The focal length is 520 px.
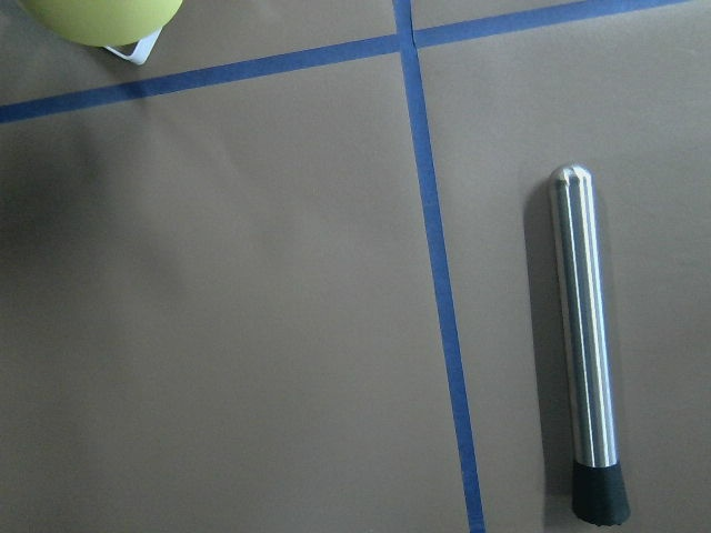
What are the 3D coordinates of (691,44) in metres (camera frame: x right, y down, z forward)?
(0.189, -0.126, 0.288)

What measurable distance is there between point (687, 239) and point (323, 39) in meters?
0.241

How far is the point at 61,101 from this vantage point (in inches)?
11.91

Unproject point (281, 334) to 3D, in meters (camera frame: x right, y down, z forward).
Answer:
(-0.046, 0.040, 0.317)

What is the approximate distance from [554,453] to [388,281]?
150mm

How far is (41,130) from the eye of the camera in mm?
305

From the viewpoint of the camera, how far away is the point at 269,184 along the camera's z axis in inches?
12.04

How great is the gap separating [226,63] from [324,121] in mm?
66

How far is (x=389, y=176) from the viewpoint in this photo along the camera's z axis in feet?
0.994

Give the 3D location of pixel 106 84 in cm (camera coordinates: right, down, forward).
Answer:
(-14.6, -10.8, 30.1)

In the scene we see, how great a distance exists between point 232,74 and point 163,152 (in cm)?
6.1

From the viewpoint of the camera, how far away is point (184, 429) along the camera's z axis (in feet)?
1.073

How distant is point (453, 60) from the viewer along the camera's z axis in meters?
0.294

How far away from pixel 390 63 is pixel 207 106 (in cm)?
10.9

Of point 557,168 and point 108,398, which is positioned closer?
point 557,168

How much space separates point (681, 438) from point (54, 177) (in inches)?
16.28

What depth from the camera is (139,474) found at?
1.089ft

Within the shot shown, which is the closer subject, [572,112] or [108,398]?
[572,112]

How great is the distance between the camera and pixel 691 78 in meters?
0.291

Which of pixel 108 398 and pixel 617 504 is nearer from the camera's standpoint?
pixel 617 504

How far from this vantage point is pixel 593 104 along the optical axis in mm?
294
